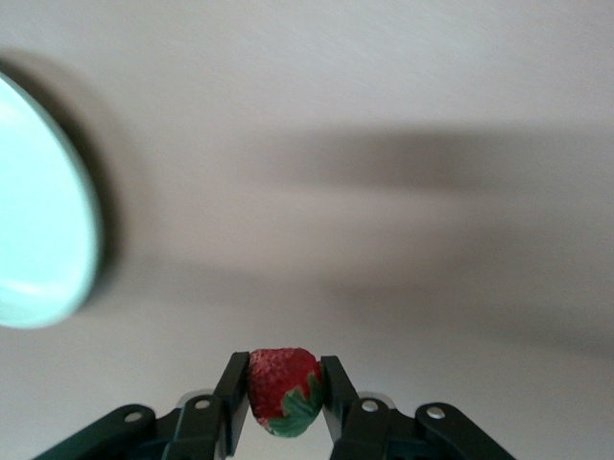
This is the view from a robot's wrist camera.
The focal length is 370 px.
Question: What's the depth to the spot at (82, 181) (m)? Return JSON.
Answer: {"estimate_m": 0.229}

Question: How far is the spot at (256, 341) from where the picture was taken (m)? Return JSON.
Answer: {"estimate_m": 0.270}

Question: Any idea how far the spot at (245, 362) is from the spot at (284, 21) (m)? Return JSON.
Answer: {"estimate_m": 0.166}

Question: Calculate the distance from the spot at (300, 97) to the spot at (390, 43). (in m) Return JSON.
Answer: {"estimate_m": 0.053}

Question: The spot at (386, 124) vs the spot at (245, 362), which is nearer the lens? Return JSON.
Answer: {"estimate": "spot at (245, 362)"}

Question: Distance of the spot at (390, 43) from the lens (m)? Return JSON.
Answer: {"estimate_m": 0.181}

